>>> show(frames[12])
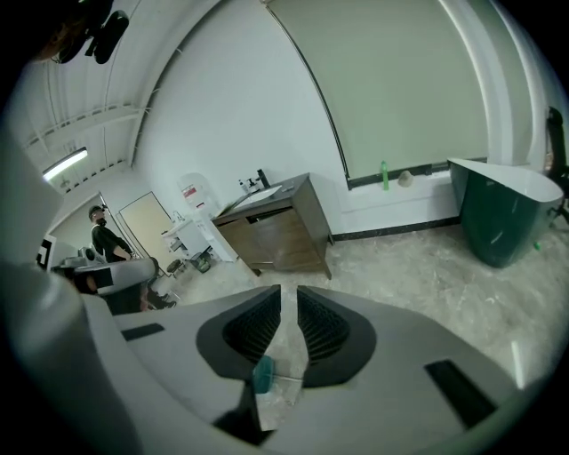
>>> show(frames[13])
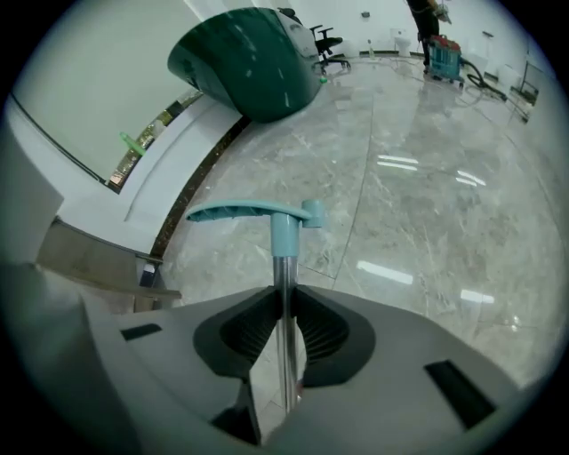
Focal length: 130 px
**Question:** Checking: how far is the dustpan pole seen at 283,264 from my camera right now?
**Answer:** roughly 106 millimeters

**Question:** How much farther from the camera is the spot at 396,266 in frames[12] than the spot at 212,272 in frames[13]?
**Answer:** 366 millimeters

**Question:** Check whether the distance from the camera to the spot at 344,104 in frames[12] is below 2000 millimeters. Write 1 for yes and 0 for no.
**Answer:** 1

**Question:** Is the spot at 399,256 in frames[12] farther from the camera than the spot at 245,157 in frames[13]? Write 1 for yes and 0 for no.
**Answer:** 1

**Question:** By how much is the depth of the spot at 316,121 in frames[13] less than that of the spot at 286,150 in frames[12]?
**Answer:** 387 millimeters

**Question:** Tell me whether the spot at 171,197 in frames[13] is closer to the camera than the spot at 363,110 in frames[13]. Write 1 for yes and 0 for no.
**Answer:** 0

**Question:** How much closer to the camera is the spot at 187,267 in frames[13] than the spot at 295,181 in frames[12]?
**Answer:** 397 millimeters

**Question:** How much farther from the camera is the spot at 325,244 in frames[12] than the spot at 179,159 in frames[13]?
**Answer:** 382 millimeters

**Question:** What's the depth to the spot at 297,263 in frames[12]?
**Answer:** roughly 1008 millimeters

